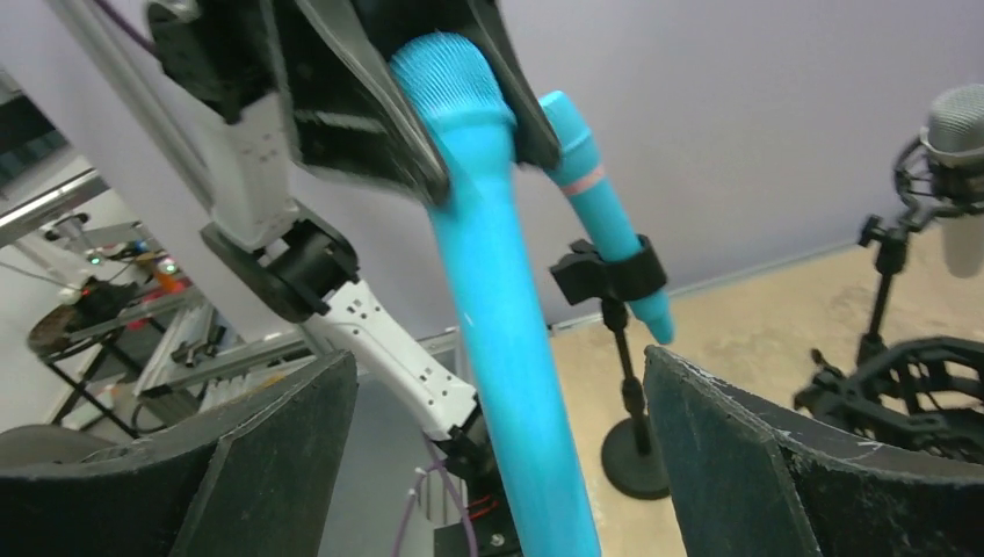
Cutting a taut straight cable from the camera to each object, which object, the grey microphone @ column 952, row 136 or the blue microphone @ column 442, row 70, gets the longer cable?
the grey microphone
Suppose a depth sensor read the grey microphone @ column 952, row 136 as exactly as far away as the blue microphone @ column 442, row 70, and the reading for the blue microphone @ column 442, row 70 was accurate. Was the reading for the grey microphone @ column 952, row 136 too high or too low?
too low
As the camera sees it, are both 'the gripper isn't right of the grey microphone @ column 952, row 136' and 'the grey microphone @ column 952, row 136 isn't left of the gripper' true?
yes
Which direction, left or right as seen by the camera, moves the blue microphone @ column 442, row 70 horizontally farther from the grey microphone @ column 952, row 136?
left
